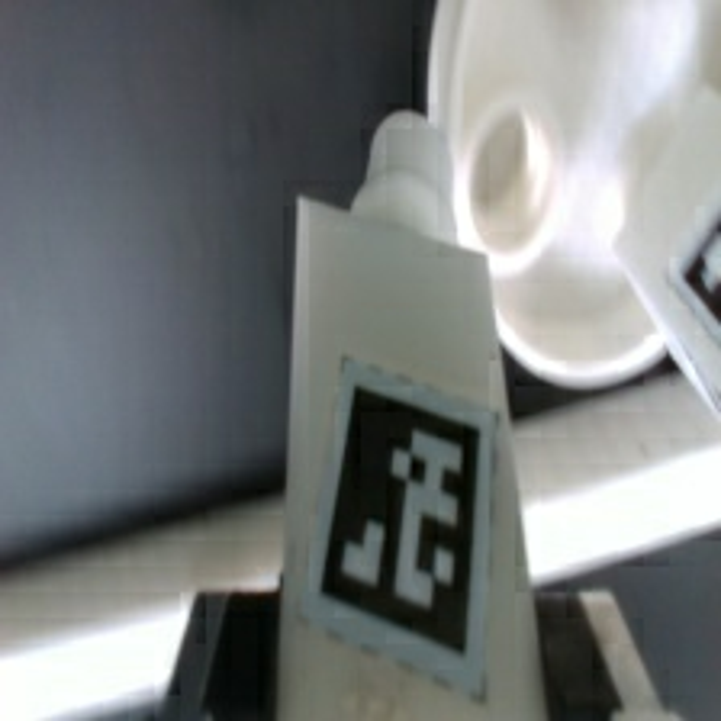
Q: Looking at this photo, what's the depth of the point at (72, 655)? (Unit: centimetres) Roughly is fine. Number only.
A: 18
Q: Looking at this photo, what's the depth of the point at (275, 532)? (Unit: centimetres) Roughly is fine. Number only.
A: 19
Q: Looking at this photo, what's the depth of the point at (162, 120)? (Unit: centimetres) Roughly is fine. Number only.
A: 17
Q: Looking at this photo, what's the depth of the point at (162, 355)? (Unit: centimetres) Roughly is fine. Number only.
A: 19
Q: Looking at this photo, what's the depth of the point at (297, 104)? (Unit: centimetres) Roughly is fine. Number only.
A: 17
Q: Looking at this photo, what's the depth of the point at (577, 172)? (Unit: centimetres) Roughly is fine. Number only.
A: 17
